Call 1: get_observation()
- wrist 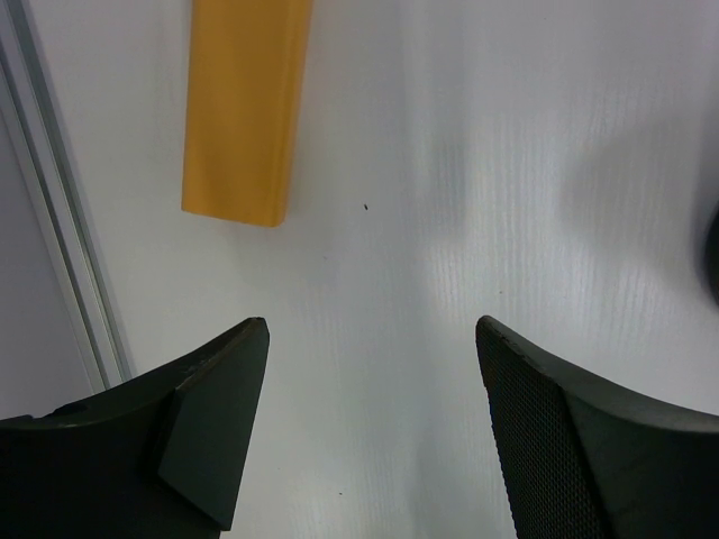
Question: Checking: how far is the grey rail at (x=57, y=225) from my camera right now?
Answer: It's 0.257 m away.

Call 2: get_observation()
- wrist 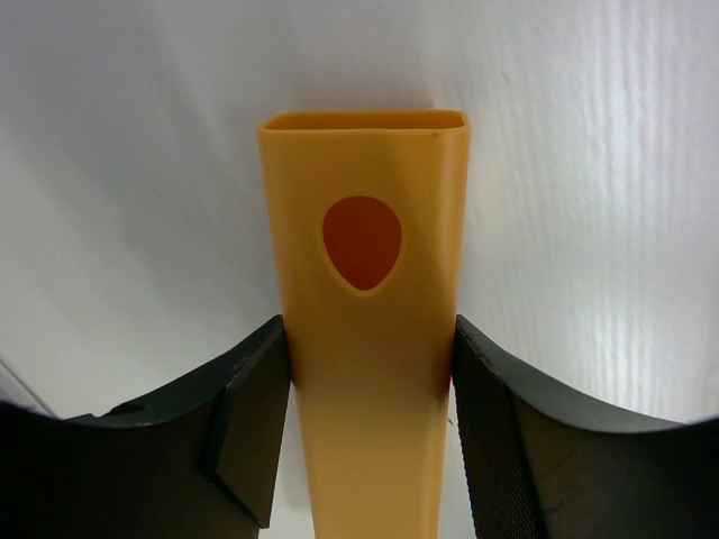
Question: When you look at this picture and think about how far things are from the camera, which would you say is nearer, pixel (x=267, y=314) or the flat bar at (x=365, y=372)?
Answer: The flat bar at (x=365, y=372), it seems.

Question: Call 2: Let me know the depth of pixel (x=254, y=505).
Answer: It's 0.102 m away.

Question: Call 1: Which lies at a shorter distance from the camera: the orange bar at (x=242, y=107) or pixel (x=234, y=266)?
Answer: That's the orange bar at (x=242, y=107).

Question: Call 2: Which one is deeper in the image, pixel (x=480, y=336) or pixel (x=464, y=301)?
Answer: The more distant is pixel (x=464, y=301).

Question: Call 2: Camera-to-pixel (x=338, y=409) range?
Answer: Maybe 0.132 m.

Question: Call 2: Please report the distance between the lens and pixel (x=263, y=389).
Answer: I'd say 0.109 m.

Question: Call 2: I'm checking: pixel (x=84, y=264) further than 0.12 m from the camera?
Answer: yes

